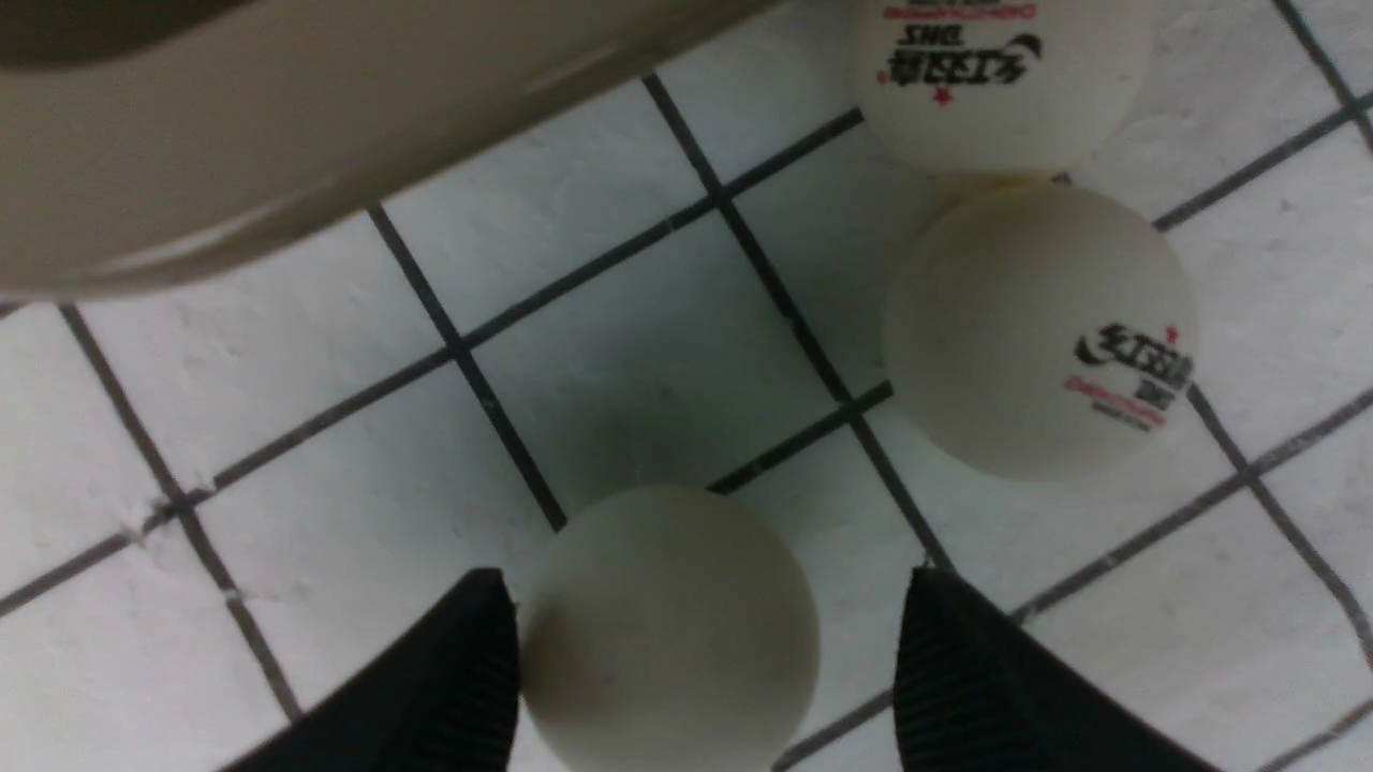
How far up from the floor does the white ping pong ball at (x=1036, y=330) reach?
0.038m.
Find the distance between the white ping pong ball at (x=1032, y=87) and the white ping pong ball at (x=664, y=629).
0.080m.
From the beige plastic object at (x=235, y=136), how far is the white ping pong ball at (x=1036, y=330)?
0.087m.
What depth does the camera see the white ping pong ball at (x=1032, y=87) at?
0.120m.
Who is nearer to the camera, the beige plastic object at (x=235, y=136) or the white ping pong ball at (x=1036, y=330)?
The beige plastic object.
